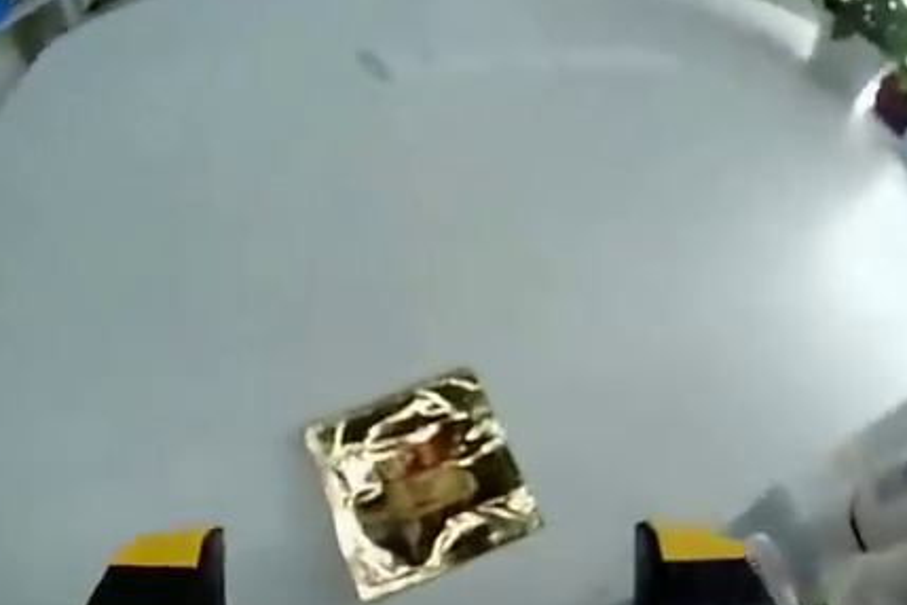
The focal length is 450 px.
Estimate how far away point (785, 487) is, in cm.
13.1
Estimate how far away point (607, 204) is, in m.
0.205
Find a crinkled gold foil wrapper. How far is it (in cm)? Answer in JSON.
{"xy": [421, 479], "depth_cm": 14.0}
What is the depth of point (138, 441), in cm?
14.5
